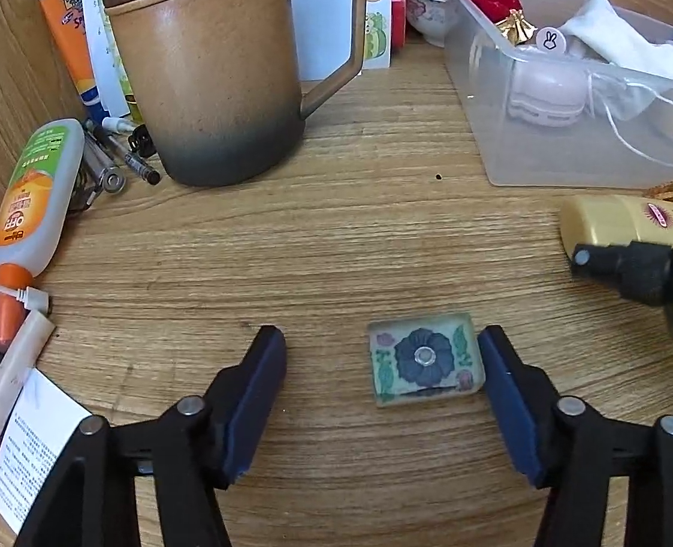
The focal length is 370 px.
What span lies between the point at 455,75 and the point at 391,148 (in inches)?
3.43

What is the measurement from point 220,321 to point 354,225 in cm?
6.9

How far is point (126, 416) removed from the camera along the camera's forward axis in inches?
4.63

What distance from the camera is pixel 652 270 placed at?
85 millimetres

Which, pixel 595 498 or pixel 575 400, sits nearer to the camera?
pixel 595 498

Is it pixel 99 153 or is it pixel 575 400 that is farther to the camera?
pixel 99 153

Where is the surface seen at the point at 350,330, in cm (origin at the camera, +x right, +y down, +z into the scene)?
(0.5, 2.0, 13.1)

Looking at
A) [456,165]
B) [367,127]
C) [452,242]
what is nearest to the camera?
[452,242]

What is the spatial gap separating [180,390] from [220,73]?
12.3cm

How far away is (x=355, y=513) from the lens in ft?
0.313

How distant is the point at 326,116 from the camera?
210 mm

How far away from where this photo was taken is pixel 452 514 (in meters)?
0.091

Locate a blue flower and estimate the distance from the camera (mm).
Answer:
(426, 362), 109 mm

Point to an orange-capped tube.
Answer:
[33,206]

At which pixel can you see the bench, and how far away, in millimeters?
(383, 224), 158 millimeters

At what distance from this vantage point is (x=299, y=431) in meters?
0.112

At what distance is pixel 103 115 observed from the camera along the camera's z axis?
236mm

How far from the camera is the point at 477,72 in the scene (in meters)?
0.155

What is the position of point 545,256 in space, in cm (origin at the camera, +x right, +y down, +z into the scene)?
(8.9, -0.6, 14.0)

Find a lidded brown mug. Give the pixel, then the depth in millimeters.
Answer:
(216, 68), 126 millimeters

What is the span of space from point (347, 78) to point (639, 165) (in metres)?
0.162
